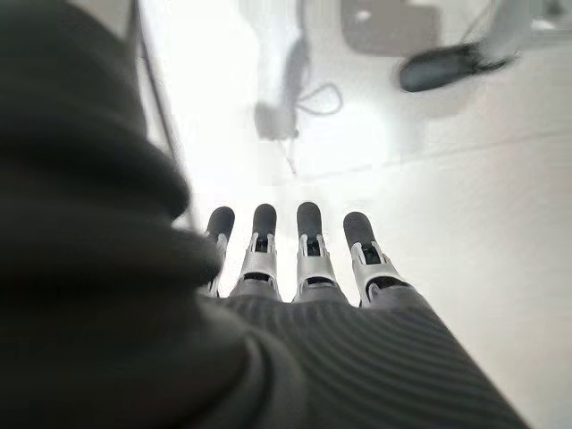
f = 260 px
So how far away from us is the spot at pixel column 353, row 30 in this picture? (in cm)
The camera is 40.6 cm from the spot at pixel column 353, row 30.
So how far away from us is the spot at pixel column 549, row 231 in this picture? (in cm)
The camera is 44.7 cm from the spot at pixel column 549, row 231.
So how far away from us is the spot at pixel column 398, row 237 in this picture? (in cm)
The camera is 51.4 cm from the spot at pixel column 398, row 237.
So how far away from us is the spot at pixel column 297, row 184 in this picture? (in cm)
The camera is 50.8 cm from the spot at pixel column 297, row 184.
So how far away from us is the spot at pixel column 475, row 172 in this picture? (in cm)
The camera is 45.1 cm from the spot at pixel column 475, row 172.
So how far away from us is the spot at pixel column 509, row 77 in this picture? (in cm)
The camera is 39.3 cm from the spot at pixel column 509, row 77.
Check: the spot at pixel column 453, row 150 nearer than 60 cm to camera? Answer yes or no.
yes
